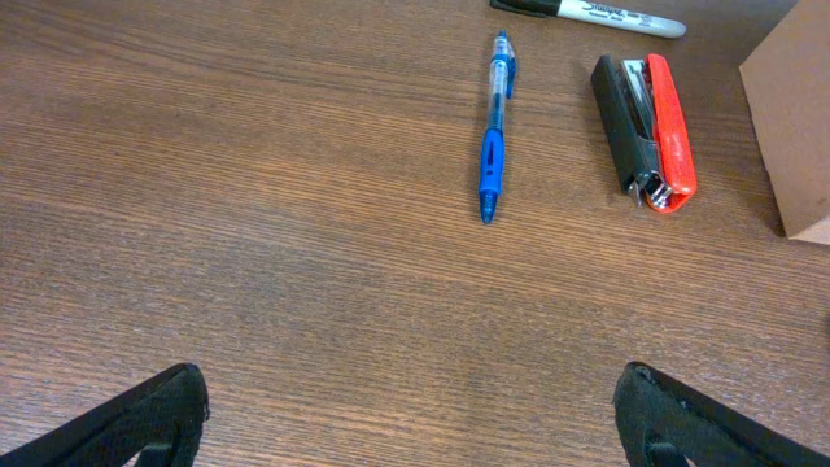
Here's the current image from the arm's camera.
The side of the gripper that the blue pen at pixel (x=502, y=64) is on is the right.
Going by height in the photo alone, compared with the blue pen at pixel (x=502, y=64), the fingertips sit lower.
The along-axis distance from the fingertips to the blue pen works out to 8 inches.
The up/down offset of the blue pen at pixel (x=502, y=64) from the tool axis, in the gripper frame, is 2 inches up.
